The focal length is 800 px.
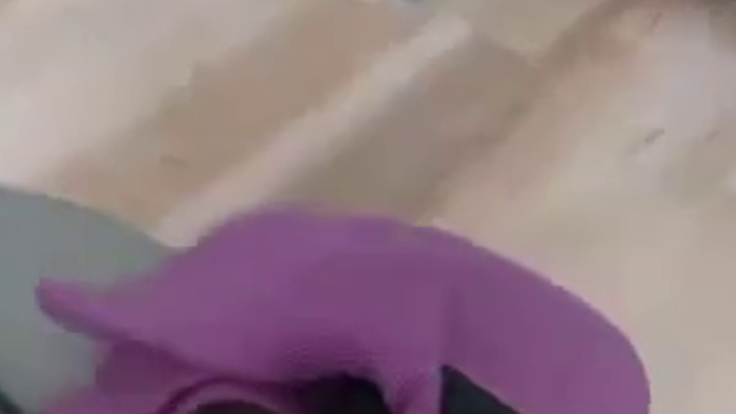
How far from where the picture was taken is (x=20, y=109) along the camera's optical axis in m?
0.302

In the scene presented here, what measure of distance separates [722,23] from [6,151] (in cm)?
29.4

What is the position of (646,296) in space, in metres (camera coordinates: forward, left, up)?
(0.266, -0.091, -0.030)

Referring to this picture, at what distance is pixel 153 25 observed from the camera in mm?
332

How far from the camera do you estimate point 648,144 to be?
0.306m

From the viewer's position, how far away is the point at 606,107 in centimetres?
31.6

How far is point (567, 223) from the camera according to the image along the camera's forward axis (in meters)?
0.283

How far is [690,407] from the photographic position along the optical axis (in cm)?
24.4

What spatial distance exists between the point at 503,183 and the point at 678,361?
84mm

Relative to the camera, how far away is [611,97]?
0.319 meters

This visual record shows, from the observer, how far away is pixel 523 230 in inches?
11.02

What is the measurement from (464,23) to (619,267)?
126mm

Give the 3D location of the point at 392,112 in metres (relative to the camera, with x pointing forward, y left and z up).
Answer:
(0.310, -0.009, 0.036)

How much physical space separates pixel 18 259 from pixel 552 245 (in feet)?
0.599

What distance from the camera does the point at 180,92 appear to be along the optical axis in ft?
1.021

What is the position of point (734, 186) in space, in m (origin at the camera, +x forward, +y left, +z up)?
(0.296, -0.132, 0.007)

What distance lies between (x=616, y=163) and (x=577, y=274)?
0.172 feet

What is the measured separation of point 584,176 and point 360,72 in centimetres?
9.6
